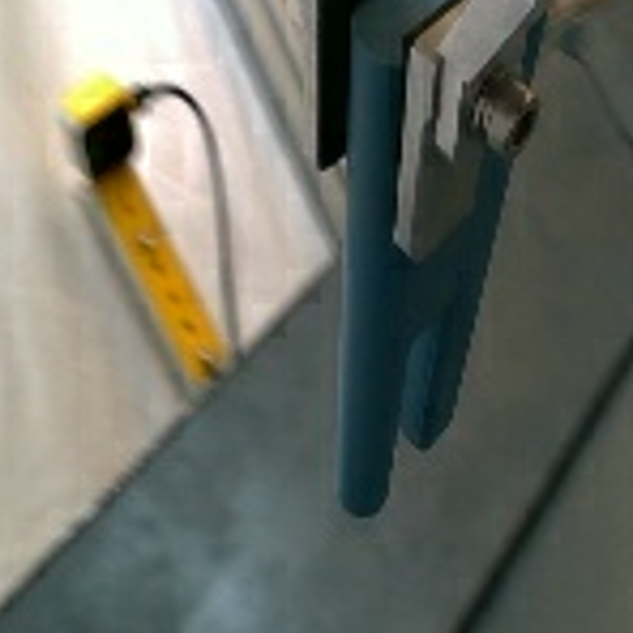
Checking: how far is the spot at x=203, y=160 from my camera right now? 57.3 centimetres
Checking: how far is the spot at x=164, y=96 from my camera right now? 55.7 centimetres
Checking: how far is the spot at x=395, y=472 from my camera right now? 43.3 centimetres
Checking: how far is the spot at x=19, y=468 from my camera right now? 47.1 centimetres
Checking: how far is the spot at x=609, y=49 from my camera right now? 63.0 centimetres
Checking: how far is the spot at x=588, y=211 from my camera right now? 55.3 centimetres
